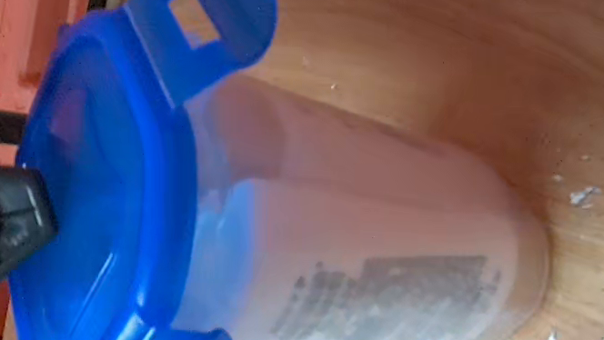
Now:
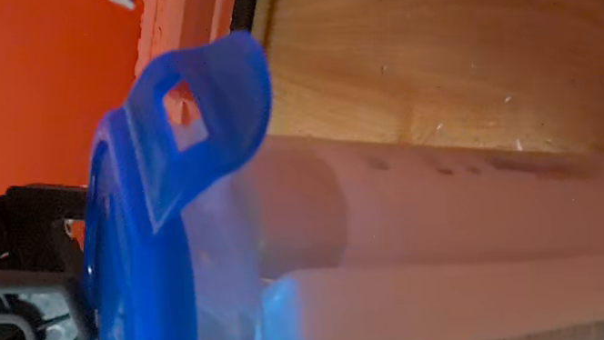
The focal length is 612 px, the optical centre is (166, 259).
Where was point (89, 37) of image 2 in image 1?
out of view
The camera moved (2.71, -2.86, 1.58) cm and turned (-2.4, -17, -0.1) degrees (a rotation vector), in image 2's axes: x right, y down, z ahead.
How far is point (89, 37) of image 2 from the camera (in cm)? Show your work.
Same point in image 1: out of view, so can't triangulate
Depth ≈ 57.7 cm
